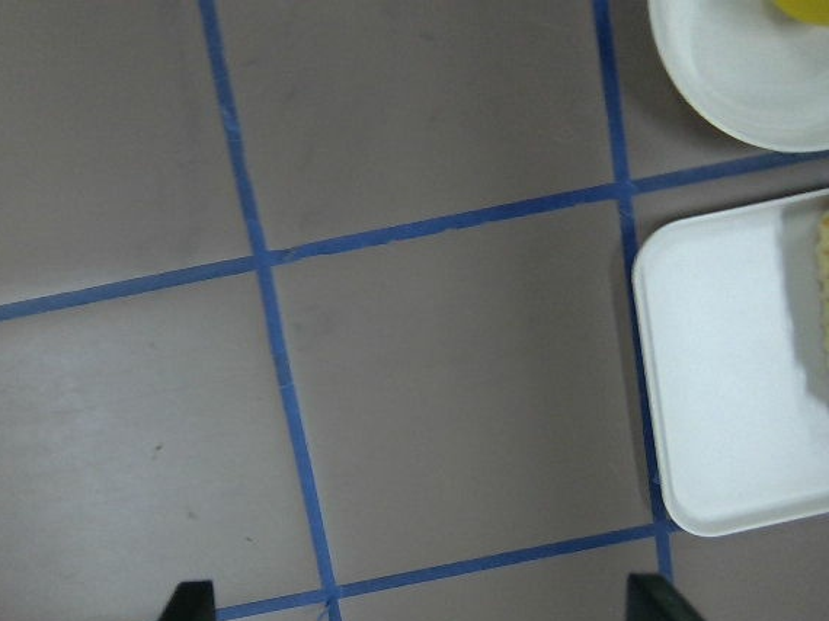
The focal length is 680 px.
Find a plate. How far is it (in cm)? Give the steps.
Position in the image: (727, 282)
Endpoints: (730, 211), (730, 531)
Span in pixels = 531 - 211 = 320 px
True span ≈ 22.3 cm
Depth = focal length * true span / span in pixels = 680 * 22.3 / 320 = 47.4 cm
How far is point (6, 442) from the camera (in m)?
0.456
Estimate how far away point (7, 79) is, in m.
0.416
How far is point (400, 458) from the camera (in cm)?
46.6
